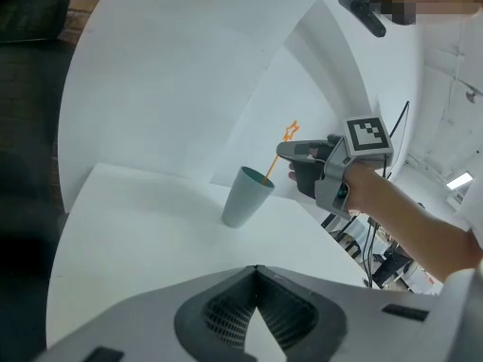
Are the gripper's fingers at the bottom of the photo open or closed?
The two dark ribbed fingers look closed or nearly so, with their tips together.
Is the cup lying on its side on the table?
No, it's standing upright.
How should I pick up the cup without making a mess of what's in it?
Grip it gently around its sides and keep it upright so the orange stick doesn't fall out.
gripper aperture needed for the teal cup located at (x=246, y=197), in cm?
About 6.8 cm.
